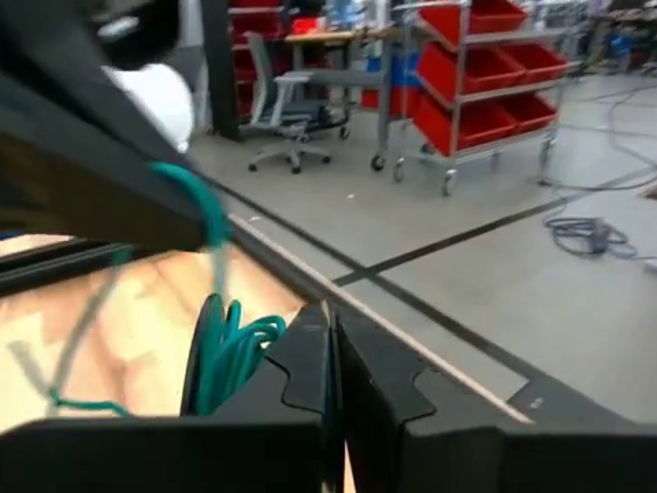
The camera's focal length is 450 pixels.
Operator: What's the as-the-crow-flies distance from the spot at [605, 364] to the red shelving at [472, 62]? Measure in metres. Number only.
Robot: 2.02
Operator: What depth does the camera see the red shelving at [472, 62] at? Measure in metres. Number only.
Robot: 2.82
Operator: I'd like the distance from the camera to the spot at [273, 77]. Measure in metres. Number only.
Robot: 3.36
